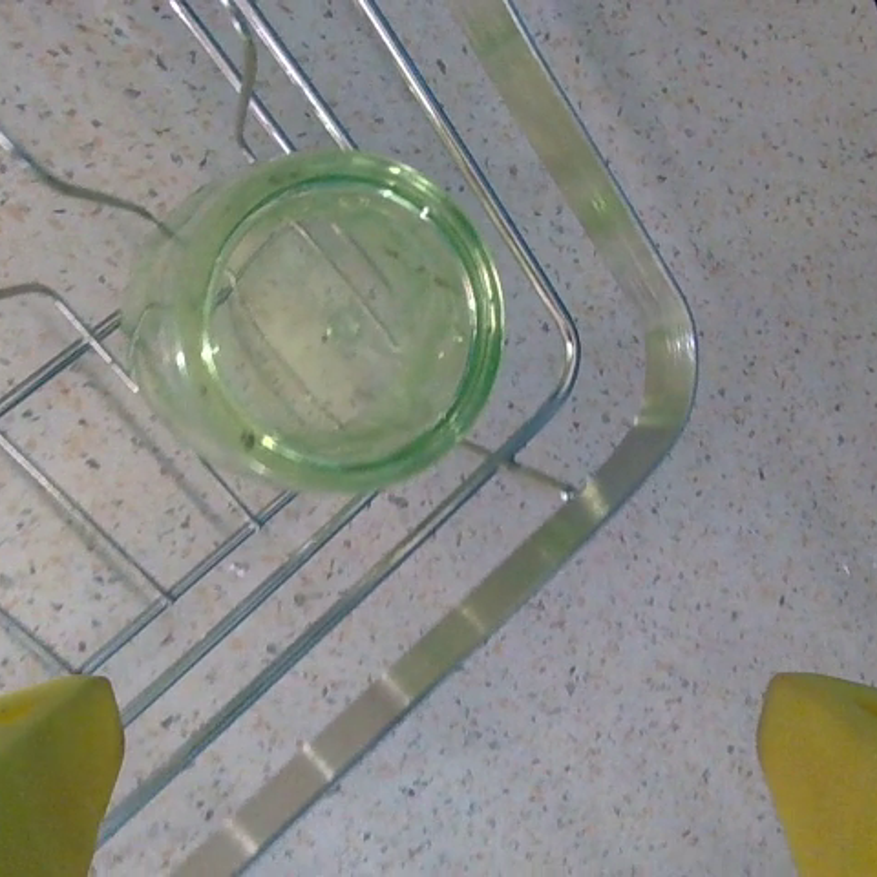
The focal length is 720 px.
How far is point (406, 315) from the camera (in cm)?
11.8
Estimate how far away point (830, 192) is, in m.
0.29
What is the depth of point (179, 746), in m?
0.22
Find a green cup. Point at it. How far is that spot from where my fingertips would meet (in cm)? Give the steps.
Where the fingertips would meet: pixel (439, 711), depth ~ 9.3 cm
Green cup: pixel (320, 324), depth ~ 11.4 cm
Forward = object depth - fingertip depth = 11.4 - 9.3 = 2.1 cm
Right of the fingertips ~ -1.9 cm
Down from the fingertips ~ -5.4 cm
Distance = sqrt(forward**2 + right**2 + down**2) = sqrt(2.1**2 + (-1.9)**2 + (-5.4)**2) = 6.1 cm
